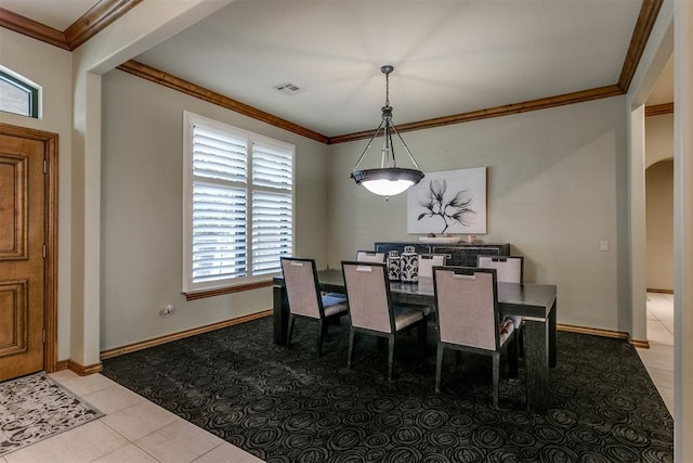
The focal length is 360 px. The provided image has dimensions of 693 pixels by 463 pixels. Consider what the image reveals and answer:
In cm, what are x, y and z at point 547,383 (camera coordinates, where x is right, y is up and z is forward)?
(134, -101, 242)

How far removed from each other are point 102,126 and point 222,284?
7.10ft

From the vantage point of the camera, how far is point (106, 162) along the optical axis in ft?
11.5

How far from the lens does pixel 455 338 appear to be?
9.06ft

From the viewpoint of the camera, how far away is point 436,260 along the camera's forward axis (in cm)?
404

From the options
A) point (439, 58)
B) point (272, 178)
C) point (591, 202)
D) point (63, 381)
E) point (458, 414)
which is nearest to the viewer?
point (458, 414)

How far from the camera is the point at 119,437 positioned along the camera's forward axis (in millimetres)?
2186

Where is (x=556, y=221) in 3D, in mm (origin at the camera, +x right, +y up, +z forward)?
(2637, 123, 4551)

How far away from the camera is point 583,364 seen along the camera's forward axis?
11.0 ft

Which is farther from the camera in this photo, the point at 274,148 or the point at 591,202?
the point at 274,148

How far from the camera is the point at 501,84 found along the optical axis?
4.12 metres

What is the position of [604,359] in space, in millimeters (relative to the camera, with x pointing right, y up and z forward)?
(2487, -1231, 3482)

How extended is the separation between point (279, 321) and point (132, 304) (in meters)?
1.51

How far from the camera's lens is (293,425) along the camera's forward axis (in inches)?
91.6

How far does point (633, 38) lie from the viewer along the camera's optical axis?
10.2ft

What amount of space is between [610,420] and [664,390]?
0.83 metres

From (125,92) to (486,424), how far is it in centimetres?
430

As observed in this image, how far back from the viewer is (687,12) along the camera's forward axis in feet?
3.92

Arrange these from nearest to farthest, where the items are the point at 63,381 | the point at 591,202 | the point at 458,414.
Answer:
the point at 458,414 < the point at 63,381 < the point at 591,202

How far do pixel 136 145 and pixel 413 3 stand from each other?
9.81 ft

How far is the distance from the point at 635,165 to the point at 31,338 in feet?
19.8

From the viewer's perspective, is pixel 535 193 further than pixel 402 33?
Yes
